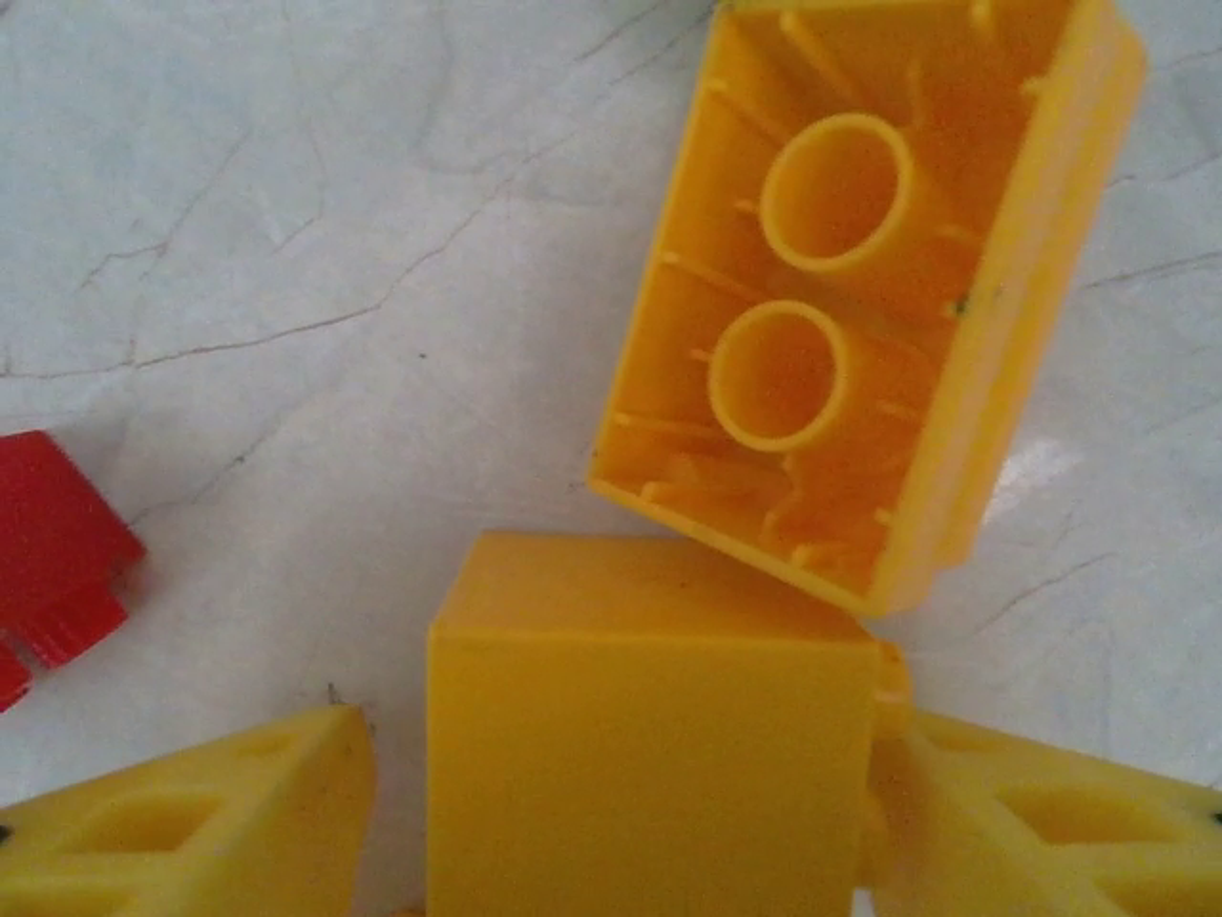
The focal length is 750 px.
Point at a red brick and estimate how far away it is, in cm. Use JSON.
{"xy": [60, 556], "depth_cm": 8.0}
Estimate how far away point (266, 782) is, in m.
0.070
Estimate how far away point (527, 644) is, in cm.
6.2
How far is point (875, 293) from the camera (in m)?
0.067
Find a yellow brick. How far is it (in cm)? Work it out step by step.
Pixel: (652, 736)
Edges: (428, 725), (875, 725)
Size in the image = 875 − 428 = 447 px
True size ≈ 3.8 cm
Distance from the camera = focal length × true size ÷ size in the image = 750 × 3.8 ÷ 447 = 6.4 cm
